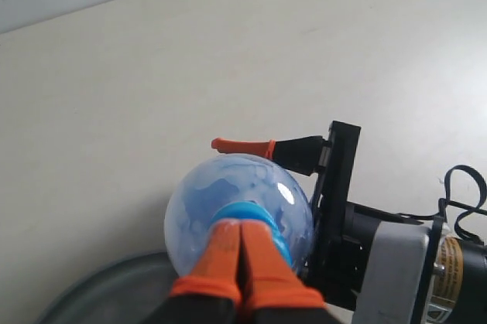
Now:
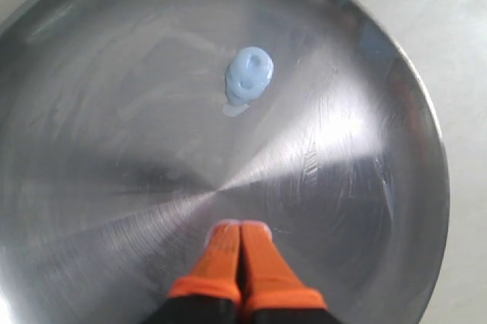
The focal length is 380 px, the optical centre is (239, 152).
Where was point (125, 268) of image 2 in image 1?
out of view
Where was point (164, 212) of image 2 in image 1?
out of view
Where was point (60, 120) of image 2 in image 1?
out of view
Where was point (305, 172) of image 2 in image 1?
out of view
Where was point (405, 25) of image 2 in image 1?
hidden
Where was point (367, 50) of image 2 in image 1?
hidden
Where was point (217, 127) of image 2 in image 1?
out of view
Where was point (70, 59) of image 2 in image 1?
out of view
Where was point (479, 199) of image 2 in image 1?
out of view
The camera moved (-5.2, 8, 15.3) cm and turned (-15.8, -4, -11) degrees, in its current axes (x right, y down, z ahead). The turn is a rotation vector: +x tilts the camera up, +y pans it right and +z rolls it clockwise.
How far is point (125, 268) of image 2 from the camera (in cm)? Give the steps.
Same point in image 1: out of view, so can't triangulate
Depth ≈ 19.8 cm
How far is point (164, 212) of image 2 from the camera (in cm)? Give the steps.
Same point in image 1: out of view, so can't triangulate
Depth ≈ 20.3 cm
